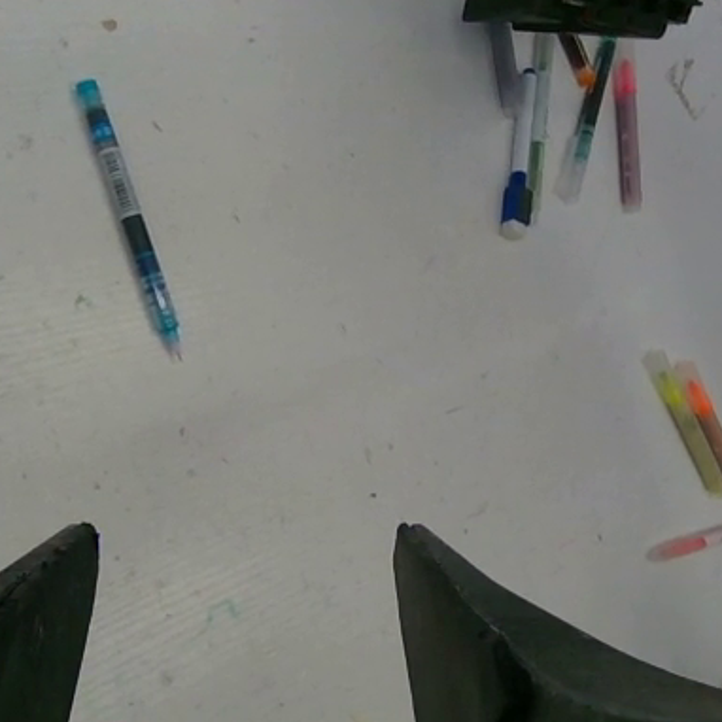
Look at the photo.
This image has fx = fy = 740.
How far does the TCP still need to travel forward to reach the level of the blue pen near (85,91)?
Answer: 0.224 m.
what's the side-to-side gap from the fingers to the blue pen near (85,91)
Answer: Approximately 0.076 m left.
